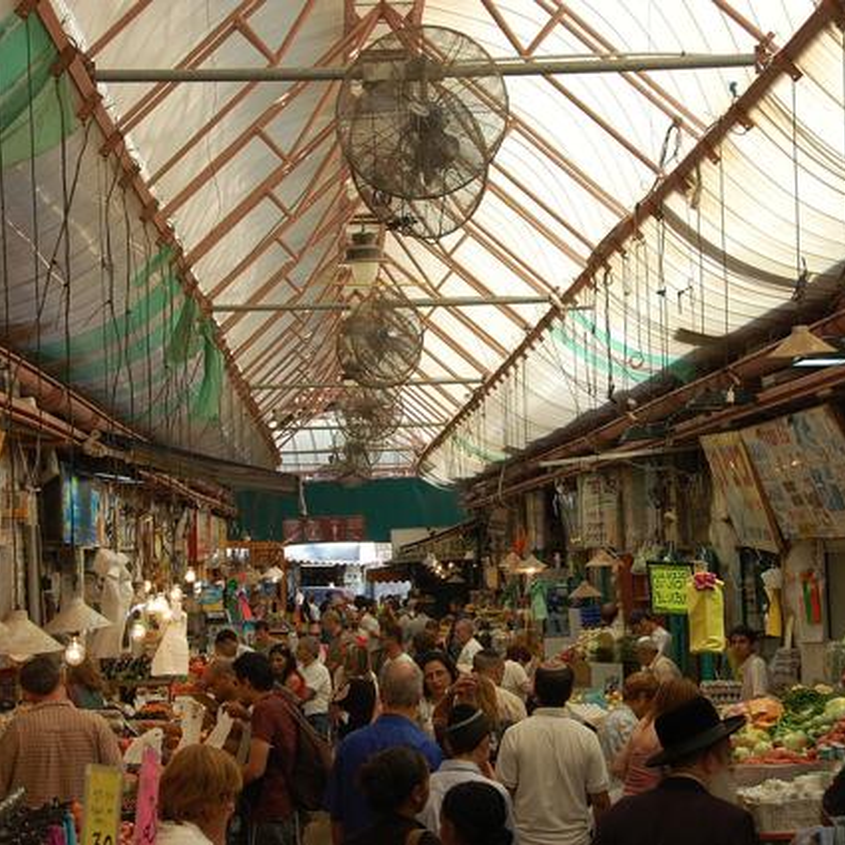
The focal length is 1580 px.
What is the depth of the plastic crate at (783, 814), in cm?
754.7
